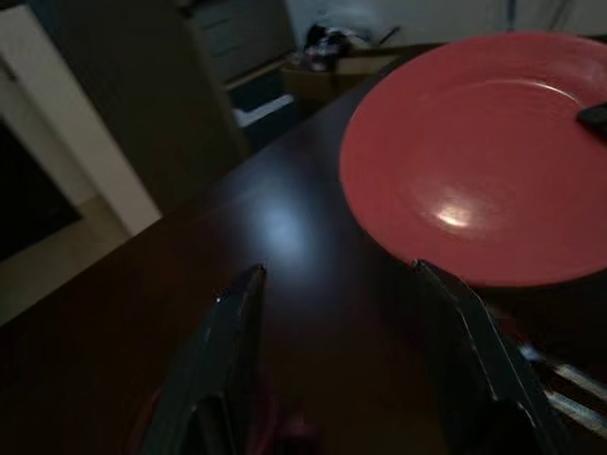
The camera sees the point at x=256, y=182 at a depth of 605 mm.
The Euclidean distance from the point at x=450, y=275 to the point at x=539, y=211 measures 180 mm.
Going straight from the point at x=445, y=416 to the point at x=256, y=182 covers 544 mm.
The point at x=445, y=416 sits 83 mm from the camera.
